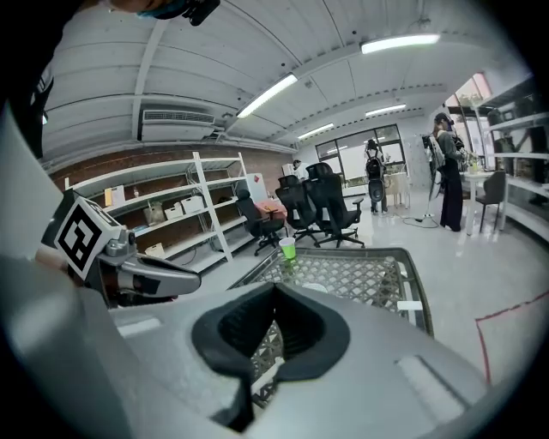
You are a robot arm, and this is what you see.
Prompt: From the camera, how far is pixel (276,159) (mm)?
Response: 4778

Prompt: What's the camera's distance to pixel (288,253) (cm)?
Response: 58.1

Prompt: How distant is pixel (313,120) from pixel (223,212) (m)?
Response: 3.632

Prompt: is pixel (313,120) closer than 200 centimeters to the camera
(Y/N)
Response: N.

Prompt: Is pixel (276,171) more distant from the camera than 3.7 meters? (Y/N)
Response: Y.

